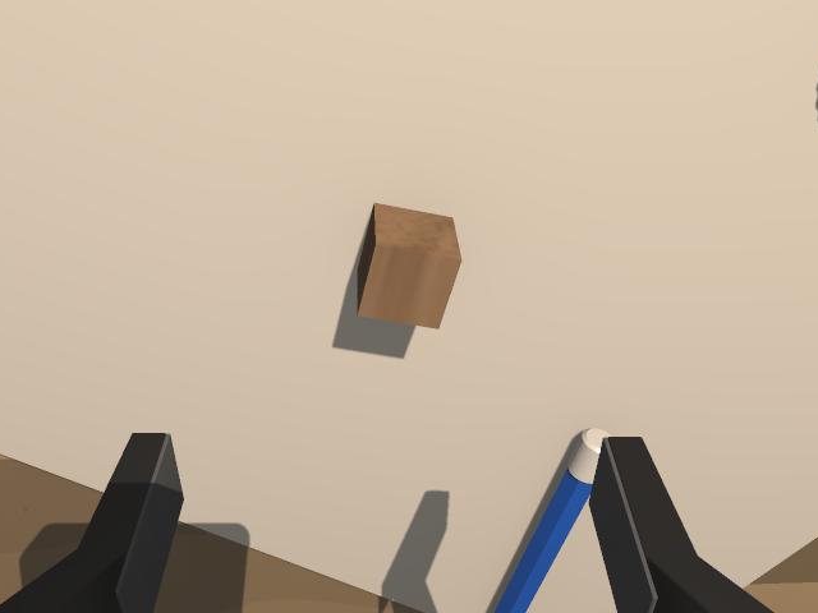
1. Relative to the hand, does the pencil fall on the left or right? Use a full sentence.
Aligning the TCP with the pencil requires a shift to the right.
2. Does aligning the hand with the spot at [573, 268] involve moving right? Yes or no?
Yes
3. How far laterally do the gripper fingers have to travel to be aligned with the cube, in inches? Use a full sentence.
The lateral shift required before the jaws line up with the cube is 0.2 inches right.
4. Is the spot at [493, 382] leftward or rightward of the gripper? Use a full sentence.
With respect to the fingers, the spot at [493, 382] is located on the right.
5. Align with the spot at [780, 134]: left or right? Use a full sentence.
To bring the tool in line with the spot at [780, 134], nudge it right.
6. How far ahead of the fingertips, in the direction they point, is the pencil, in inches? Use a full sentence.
Along the gripper's pointing direction, the pencil lies ahead of the fingertips by 2.4 inches.
